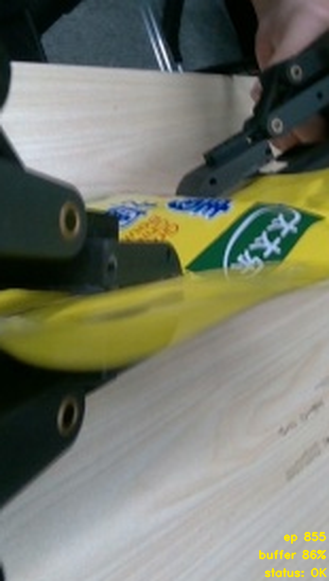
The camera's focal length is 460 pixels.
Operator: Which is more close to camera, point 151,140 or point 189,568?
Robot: That would be point 189,568.
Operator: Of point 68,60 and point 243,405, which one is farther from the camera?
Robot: Point 68,60 is more distant.
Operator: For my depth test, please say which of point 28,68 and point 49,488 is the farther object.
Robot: The more distant is point 28,68.
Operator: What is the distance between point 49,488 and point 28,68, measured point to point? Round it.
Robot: Around 22 cm.
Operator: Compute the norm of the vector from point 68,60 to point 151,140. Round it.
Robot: Best guess: 89 cm.
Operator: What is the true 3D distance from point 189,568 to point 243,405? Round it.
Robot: About 9 cm.
